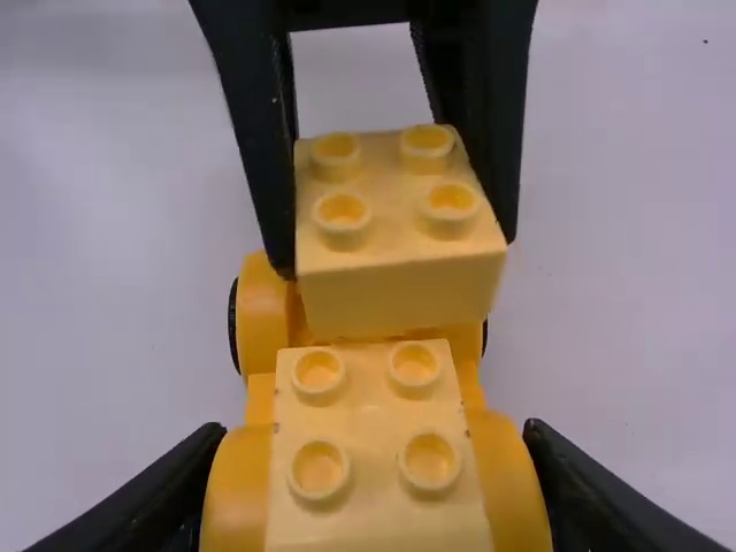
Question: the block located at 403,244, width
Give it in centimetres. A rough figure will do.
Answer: Just about 3 centimetres.

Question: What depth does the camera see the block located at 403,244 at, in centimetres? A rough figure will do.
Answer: That's 7 centimetres.

